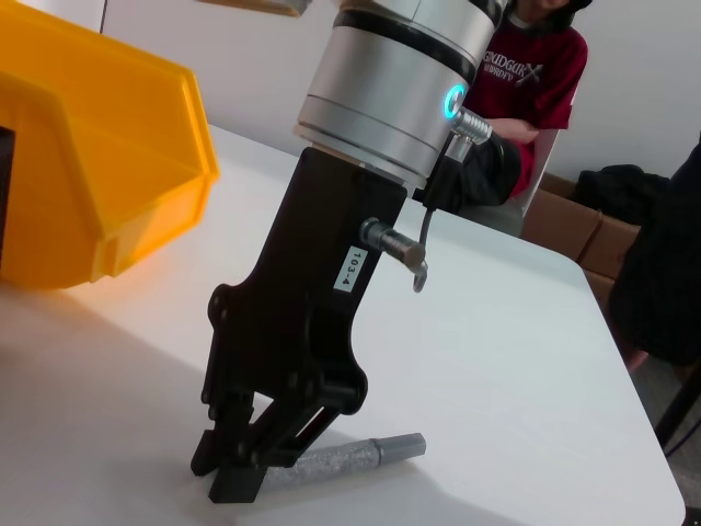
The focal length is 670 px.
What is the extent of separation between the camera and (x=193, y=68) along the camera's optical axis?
0.79 metres

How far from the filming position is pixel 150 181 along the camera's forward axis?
1.499ft

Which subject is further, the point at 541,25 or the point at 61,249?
the point at 541,25

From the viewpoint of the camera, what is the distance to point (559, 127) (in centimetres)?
219.6

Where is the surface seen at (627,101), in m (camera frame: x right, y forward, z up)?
(1.128, 2.680, 0.657)

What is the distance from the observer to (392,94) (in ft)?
0.80

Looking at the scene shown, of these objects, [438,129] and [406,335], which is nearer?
[438,129]

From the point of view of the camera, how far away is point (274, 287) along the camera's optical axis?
25.9cm

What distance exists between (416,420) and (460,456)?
0.03 m

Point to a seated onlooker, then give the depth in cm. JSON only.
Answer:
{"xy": [526, 99], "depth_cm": 219.6}

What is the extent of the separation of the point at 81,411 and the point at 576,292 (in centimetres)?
49.9

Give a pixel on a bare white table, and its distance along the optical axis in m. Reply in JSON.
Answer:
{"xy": [526, 362], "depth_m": 0.497}

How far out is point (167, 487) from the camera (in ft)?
0.94

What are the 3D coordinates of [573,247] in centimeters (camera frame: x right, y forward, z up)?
(88.5, 258.2, 7.5)

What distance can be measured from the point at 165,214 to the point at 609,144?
2677 millimetres

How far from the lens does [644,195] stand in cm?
257.6

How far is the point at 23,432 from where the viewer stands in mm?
289

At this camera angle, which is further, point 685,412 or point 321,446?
point 685,412

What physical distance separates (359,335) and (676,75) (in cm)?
264.5

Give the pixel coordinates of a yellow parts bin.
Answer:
(99,174)
